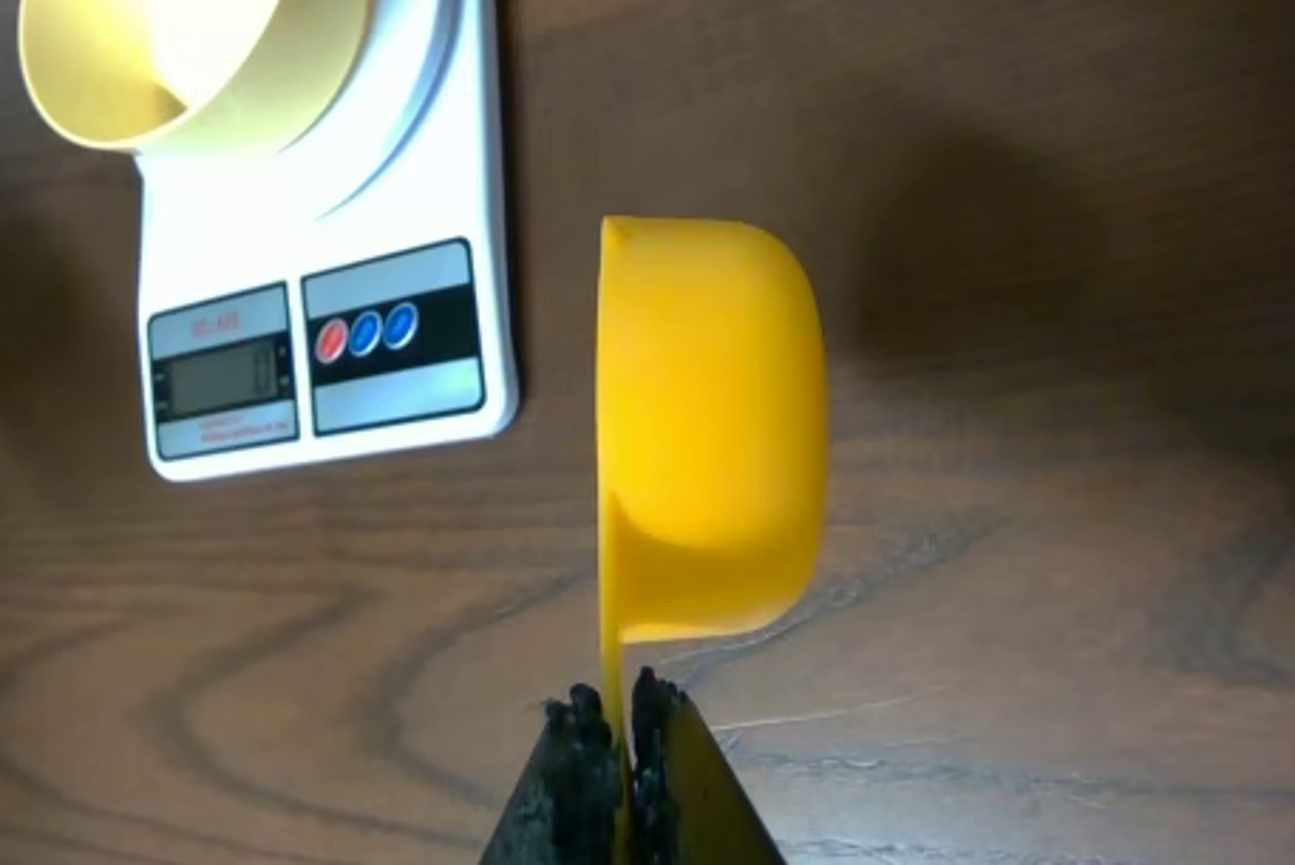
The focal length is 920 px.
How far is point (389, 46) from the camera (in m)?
0.290
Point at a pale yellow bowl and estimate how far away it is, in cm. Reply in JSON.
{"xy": [188, 38], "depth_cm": 31.6}
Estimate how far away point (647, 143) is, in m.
0.290
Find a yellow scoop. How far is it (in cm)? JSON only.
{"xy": [709, 370], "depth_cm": 10.1}
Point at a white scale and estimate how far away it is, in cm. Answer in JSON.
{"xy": [327, 321], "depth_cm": 30.6}
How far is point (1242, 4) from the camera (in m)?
0.227
